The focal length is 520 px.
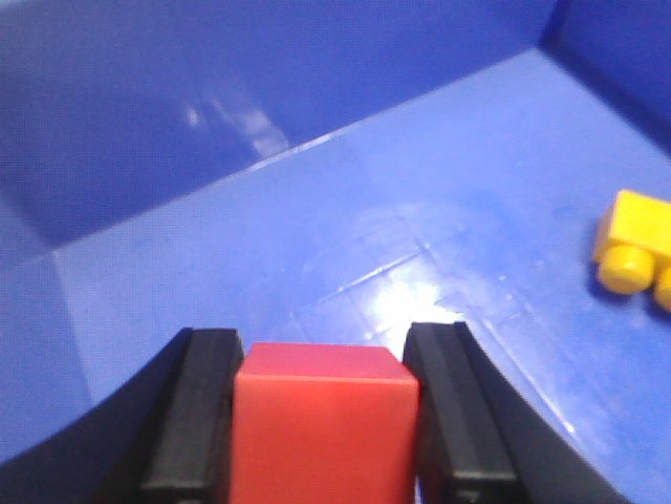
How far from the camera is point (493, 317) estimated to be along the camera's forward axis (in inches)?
12.10

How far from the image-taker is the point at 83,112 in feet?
0.922

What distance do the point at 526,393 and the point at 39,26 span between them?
30.2 centimetres

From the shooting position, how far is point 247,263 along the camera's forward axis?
1.113ft

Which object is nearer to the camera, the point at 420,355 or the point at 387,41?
the point at 420,355

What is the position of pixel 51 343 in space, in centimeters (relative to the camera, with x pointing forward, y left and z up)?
(27.2, 14.1, -5.9)

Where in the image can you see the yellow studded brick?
(634, 246)

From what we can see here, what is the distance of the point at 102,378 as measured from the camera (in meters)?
0.298

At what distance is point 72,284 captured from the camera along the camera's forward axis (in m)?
0.333

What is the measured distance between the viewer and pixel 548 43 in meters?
0.431

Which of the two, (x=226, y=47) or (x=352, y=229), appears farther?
(x=352, y=229)

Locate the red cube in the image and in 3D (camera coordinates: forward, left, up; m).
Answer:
(322, 420), at (0.094, 0.000, -0.034)

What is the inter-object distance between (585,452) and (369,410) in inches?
8.90

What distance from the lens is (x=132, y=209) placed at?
0.351 meters

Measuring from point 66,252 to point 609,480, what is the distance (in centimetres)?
33.9

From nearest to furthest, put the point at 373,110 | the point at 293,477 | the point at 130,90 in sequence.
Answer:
the point at 293,477, the point at 130,90, the point at 373,110

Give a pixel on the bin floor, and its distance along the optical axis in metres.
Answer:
(419, 209), 0.355 metres

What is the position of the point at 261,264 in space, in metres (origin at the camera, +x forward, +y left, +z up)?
(0.338, 0.041, -0.023)

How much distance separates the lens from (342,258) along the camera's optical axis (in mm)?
338

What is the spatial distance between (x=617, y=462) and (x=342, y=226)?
0.200 meters
